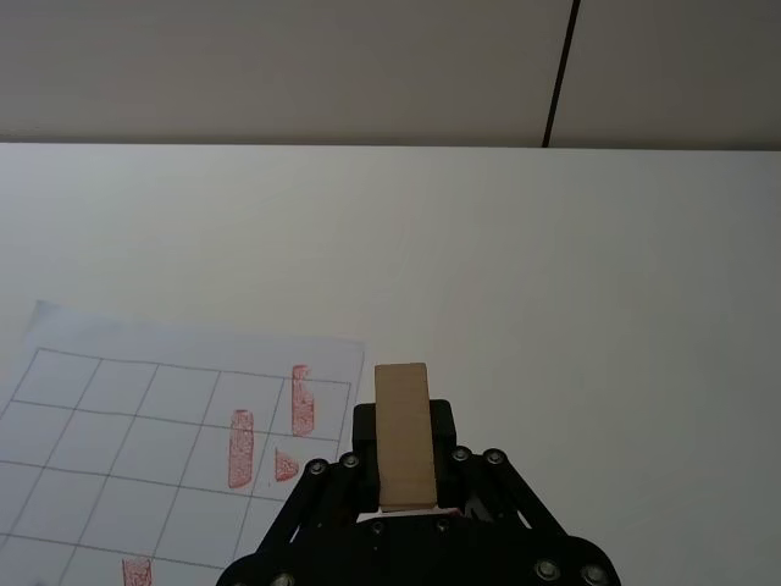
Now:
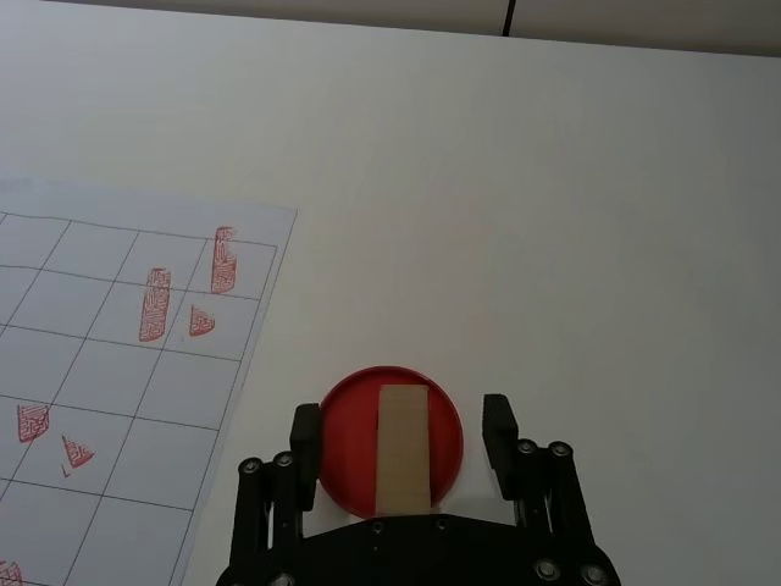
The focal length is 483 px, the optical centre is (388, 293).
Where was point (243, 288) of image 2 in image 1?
[322, 429]
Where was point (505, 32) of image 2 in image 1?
[545, 142]
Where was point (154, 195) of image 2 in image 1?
[232, 334]
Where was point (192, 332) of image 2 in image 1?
[278, 477]
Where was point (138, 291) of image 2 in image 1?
[224, 434]
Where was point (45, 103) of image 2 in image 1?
[129, 245]
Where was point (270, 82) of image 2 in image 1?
[330, 212]
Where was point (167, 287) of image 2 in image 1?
[251, 430]
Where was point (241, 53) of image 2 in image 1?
[301, 184]
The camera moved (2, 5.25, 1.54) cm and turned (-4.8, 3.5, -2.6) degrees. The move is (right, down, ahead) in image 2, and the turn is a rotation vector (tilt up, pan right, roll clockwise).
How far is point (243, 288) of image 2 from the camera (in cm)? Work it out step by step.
Match in image 1: (322, 429)
Lens distortion: small
Corrected for the turn = (322, 429) rotated by (4.8, -3.5, 2.6) degrees = (288, 384)
Disparity in y = 384 - 288 = 96 px
Pixels from centre = 384 - 293 = 91 px
Depth = (focal length * move down - pixels from centre * move ahead) / disparity = (483 * 5.25 - 91 * 1.54) / 96 = (2535.75 - 140.14) / 96 = 2395.61 / 96 = 25.0 cm
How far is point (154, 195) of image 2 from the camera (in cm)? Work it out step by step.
Match in image 1: (232, 334)
Lens distortion: small
Corrected for the turn = (232, 334) rotated by (4.8, -3.5, 2.6) degrees = (198, 286)
Disparity in y = 286 - 195 = 91 px
Pixels from centre = 286 - 293 = -7 px
Depth = (focal length * move down - pixels from centre * move ahead) / disparity = (483 * 5.25 - (-7) * 1.54) / 91 = (2535.75 - (-10.78)) / 91 = 2546.53 / 91 = 28.0 cm
